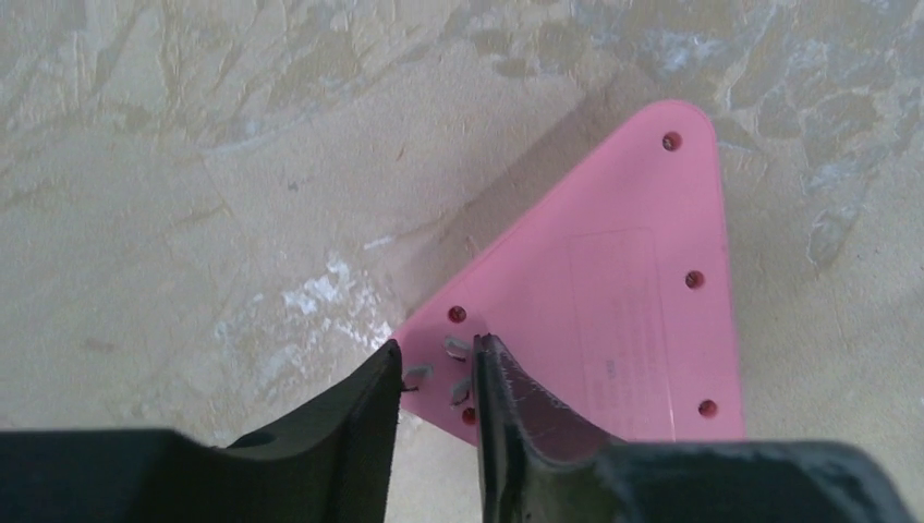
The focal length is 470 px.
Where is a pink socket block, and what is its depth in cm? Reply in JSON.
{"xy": [598, 286], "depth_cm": 14.9}
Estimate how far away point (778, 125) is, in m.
0.172
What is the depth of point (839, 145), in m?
0.172
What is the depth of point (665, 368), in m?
0.151
